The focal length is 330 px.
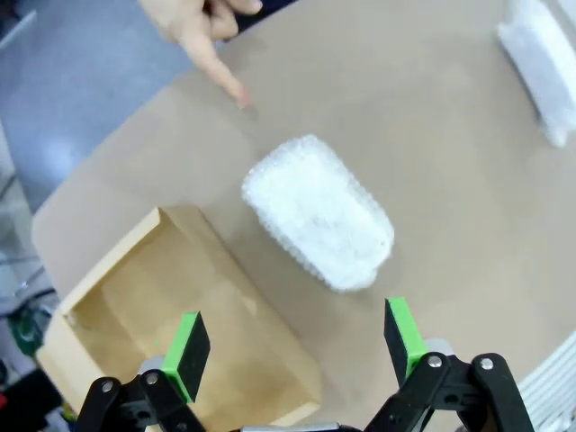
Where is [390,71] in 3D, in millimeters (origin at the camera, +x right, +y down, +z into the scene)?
(116, -174, 342)

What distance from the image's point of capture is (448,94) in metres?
0.337

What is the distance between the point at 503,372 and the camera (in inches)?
3.14

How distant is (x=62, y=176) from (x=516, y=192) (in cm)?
174.6

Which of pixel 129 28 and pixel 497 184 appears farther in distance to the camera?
pixel 129 28

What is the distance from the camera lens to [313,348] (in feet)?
1.197

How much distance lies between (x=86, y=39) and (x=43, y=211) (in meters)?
1.568

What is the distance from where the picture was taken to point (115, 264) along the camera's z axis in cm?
29.2

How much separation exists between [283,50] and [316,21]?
58 mm

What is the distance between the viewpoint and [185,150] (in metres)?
0.363

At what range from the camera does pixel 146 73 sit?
1.324m

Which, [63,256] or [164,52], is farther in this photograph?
[164,52]

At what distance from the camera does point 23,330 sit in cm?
112.7

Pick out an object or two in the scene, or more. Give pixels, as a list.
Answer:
- box [180, 305]

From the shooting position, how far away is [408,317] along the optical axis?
4.71 inches

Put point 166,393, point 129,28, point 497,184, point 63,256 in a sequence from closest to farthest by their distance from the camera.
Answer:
point 166,393
point 497,184
point 63,256
point 129,28

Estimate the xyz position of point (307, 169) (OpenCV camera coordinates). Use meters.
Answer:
(0.015, -0.046, 0.286)

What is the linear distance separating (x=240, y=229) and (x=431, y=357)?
0.289m
